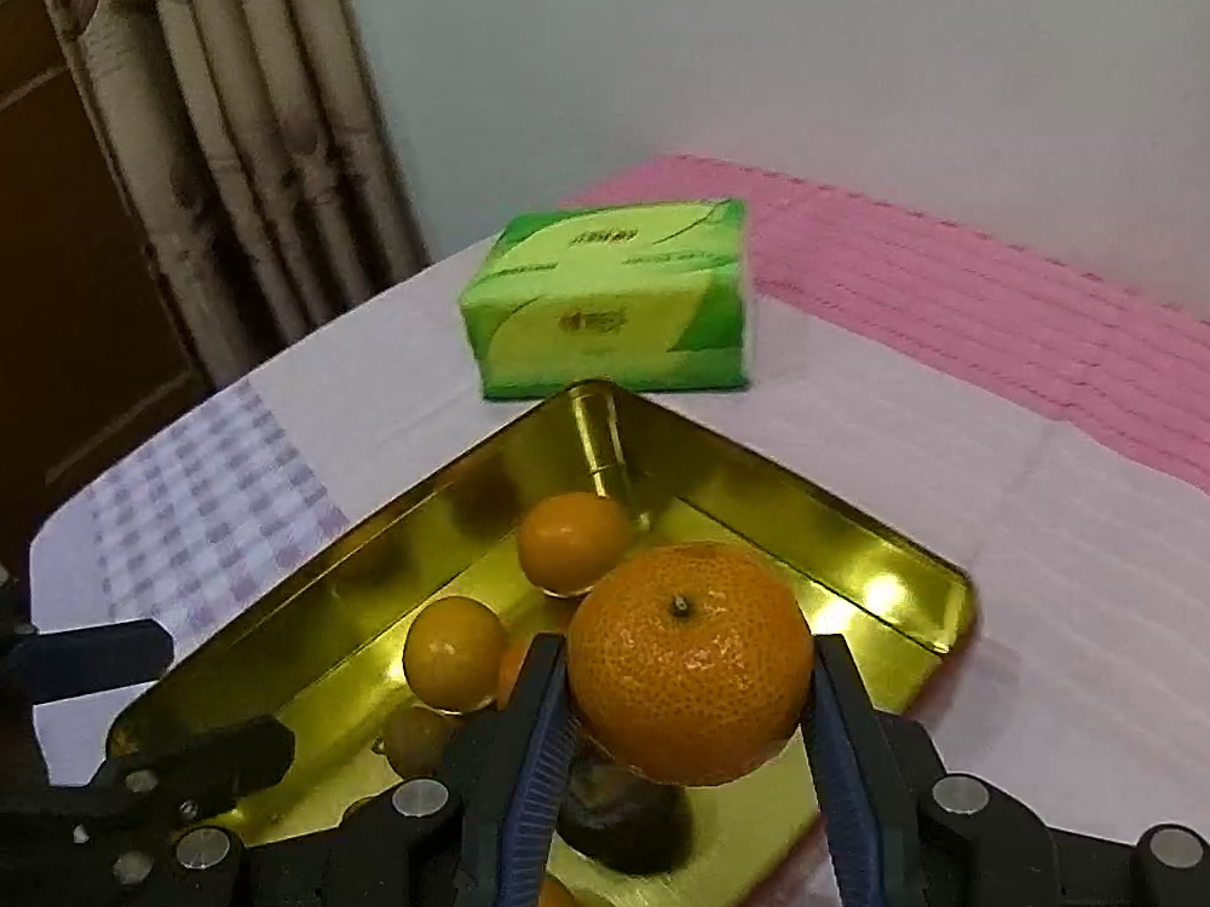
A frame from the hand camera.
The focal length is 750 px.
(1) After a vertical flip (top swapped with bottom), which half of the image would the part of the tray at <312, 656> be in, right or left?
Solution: left
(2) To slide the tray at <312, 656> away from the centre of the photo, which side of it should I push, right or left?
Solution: right
